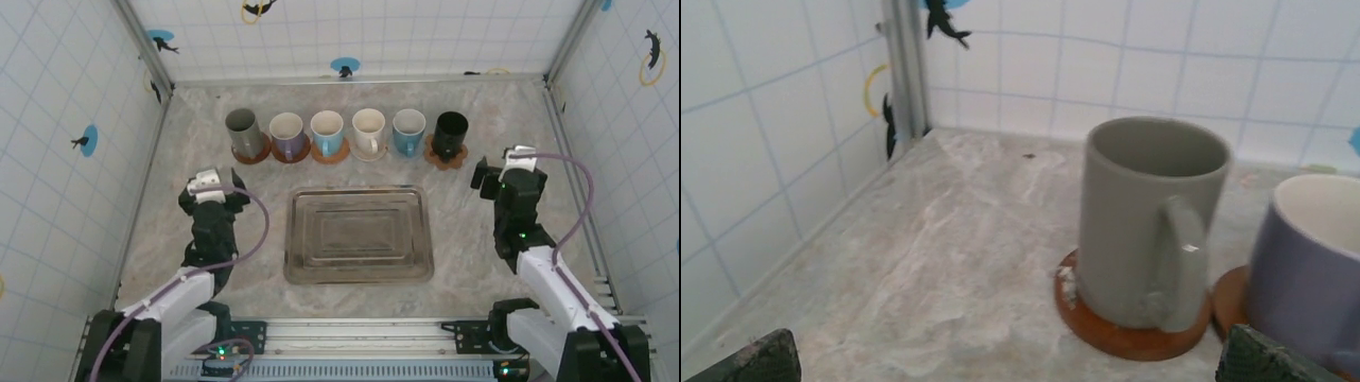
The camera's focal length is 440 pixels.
**Project the fingertip-to-round brown coaster seen at <1115, 336> vector onto the approach axis: how long is it in centimetres?**
about 13.9 centimeters

**Looking at this frame, should the TCP go left to align with the round brown coaster seen at <1115, 336>?**
nope

